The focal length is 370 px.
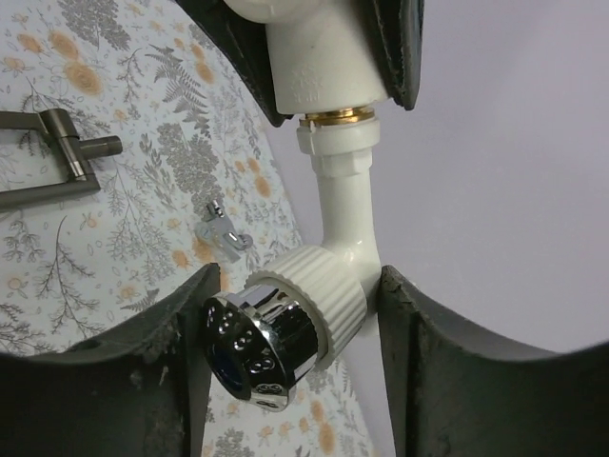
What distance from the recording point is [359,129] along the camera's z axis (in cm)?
11.3

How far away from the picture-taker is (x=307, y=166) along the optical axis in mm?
679

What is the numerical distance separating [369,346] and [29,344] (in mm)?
494

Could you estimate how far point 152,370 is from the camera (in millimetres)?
77

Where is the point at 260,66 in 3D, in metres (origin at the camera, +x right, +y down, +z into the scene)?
(-0.013, -0.050, 0.113)

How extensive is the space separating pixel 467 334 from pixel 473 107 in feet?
1.771

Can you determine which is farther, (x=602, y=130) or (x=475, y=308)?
(x=475, y=308)

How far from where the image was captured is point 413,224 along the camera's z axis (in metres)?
0.590

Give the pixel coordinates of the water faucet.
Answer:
[346, 213]

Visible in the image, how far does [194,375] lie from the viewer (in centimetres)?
10.7

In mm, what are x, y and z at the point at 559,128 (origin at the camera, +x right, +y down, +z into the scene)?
(338, -134, 484)

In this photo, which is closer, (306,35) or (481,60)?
(306,35)

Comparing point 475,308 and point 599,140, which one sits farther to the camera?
point 475,308

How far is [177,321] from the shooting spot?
0.093 metres

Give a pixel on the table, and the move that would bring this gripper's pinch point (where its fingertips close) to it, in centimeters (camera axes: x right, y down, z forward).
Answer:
(114, 76), offset (-23.4, -20.9, 31.3)

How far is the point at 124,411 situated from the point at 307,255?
0.232 ft

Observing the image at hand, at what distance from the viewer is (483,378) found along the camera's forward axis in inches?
2.35

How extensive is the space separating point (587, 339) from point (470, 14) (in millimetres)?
473

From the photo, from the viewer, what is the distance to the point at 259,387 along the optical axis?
0.104m
